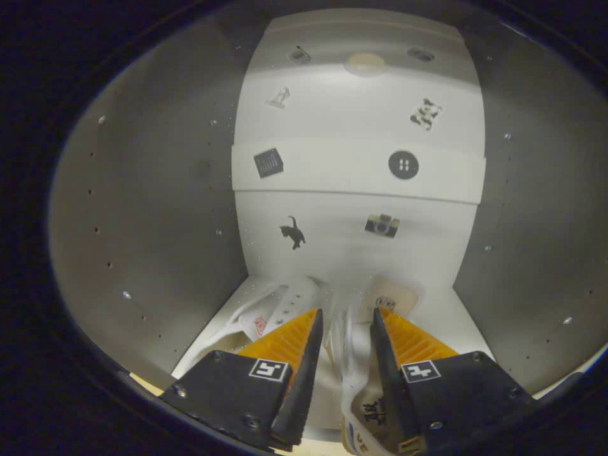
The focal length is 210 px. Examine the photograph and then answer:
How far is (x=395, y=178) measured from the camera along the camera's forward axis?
235mm

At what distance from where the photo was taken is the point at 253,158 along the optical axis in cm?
27.0

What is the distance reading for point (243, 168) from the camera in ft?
0.911

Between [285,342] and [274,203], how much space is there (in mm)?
219

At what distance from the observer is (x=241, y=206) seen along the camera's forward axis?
300 mm

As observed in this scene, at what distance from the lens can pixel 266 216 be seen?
29.5cm

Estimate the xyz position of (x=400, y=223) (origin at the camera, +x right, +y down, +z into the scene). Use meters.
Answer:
(0.126, -0.008, 0.253)

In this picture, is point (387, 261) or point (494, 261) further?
point (387, 261)

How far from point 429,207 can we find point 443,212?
0.022m

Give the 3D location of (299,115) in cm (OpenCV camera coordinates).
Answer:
(-1.5, -17.0, 23.8)

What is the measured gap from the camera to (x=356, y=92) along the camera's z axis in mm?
210

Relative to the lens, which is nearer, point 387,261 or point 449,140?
point 449,140

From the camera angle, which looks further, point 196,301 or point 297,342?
point 196,301

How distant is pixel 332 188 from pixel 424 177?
120mm

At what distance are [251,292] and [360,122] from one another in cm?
31.2

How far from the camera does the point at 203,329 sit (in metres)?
0.221

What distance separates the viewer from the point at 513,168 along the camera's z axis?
0.428 ft
